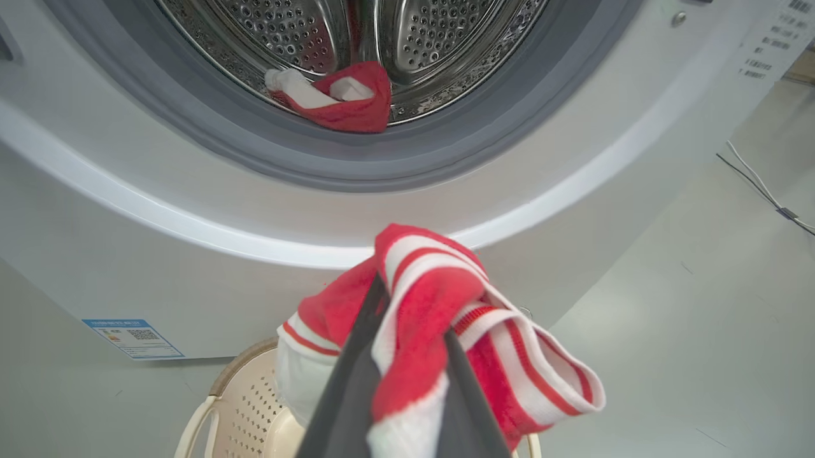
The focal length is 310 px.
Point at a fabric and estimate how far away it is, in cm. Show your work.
Position in the image: (354, 115)
Endpoints: (285, 104), (390, 95)
Apparent span = sqrt((390 - 285)**2 + (104 - 95)**2) = 105 px
Real span ~ 8.6 cm
Distance from the camera = focal length * real span / apparent span = 310 * 8.6 / 105 = 25.4 cm
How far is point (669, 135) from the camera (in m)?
0.216
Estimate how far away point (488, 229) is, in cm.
28.1
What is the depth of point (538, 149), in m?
0.233
